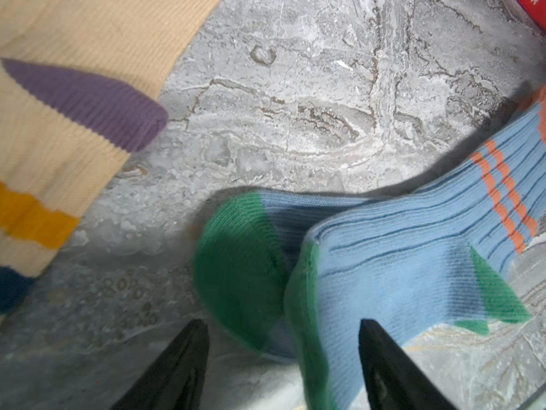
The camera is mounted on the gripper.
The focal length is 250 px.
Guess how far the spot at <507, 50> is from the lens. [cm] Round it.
The spot at <507, 50> sits about 20 centimeters away.
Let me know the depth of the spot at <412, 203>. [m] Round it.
Estimated at 0.14 meters.
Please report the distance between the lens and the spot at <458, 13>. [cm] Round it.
Roughly 19 centimeters from the viewpoint.
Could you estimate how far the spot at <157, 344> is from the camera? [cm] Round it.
The spot at <157, 344> sits about 11 centimeters away.
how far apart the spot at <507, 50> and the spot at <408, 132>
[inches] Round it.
I get 6 inches.
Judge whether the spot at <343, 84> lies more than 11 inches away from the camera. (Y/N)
N
